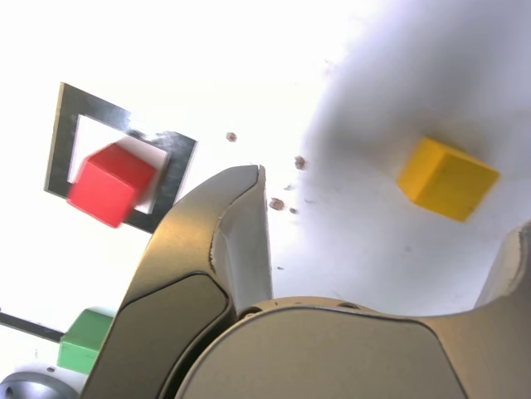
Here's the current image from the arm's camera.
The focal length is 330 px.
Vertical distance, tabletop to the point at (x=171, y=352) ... 19.6 centimeters
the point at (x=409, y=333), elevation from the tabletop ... 19.6 centimeters
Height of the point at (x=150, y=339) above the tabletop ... 19.4 centimeters
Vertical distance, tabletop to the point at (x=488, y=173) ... 4.0 centimeters
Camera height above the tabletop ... 23.6 centimeters
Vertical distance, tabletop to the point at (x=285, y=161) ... 0.0 centimeters
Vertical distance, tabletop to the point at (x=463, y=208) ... 4.0 centimeters
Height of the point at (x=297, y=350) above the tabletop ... 19.9 centimeters
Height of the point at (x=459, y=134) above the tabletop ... 0.0 centimeters
